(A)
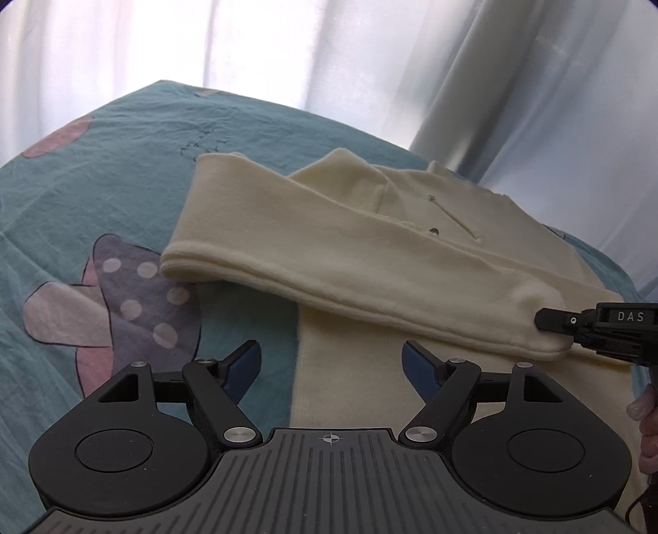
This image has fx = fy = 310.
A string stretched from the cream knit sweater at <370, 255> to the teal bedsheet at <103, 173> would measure 28 cm.
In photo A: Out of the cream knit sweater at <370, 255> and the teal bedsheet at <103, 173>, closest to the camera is the cream knit sweater.
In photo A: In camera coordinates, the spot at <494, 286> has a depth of 21 cm.
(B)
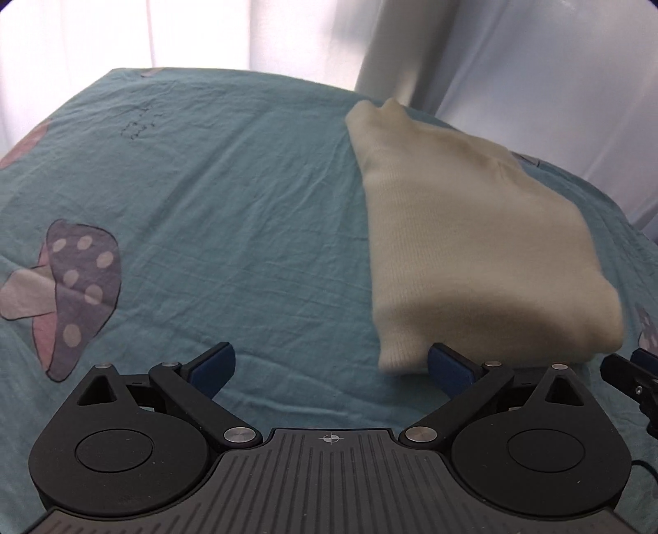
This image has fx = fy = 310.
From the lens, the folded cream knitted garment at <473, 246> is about 17 cm away.
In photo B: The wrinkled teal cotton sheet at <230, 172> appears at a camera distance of 24 cm.
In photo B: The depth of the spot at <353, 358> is 17 cm.
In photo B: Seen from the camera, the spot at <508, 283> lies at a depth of 15 cm.
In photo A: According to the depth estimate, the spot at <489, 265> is 23 cm from the camera.
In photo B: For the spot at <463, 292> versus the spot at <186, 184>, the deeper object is the spot at <186, 184>.
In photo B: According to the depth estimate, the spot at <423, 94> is 41 cm from the camera.
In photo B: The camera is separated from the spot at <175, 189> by 22 cm.
